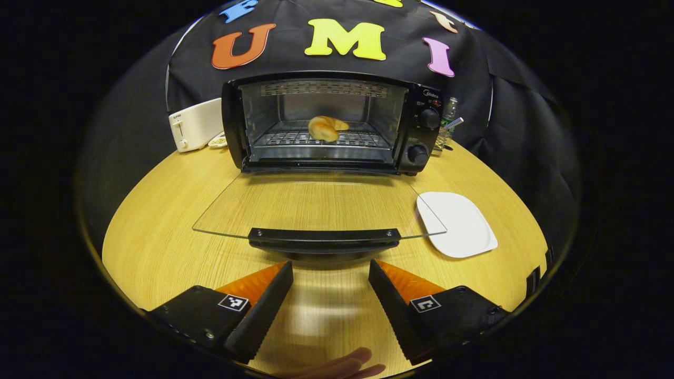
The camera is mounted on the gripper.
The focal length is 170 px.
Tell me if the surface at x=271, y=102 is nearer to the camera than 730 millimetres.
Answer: yes
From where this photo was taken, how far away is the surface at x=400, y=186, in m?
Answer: 0.258 metres from the camera.
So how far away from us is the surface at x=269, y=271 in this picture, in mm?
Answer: It's roughly 115 millimetres from the lens.
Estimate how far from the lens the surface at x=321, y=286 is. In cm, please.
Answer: 13.5 centimetres, roughly.
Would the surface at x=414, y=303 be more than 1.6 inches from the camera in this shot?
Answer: yes
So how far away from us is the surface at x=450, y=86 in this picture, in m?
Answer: Depth: 0.478 metres.
